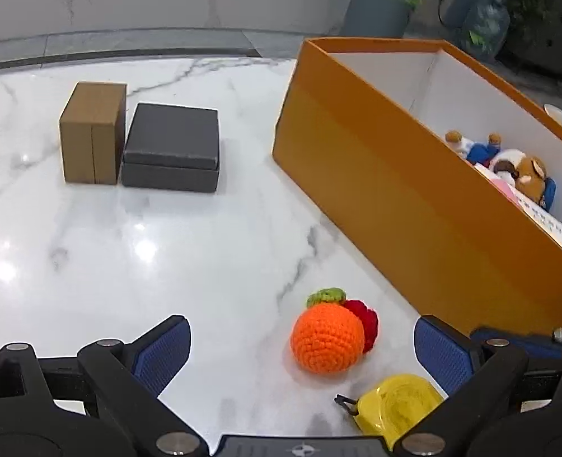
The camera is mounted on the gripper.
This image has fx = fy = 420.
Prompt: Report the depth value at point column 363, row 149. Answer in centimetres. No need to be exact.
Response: 26 centimetres

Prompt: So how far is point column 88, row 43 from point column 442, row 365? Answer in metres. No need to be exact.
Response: 1.38 metres

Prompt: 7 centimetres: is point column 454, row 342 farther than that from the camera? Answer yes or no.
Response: Yes

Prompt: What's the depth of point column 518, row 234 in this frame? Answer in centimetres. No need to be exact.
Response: 19 centimetres

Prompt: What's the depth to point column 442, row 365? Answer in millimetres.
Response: 109 millimetres

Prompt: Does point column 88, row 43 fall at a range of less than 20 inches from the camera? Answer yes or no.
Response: No

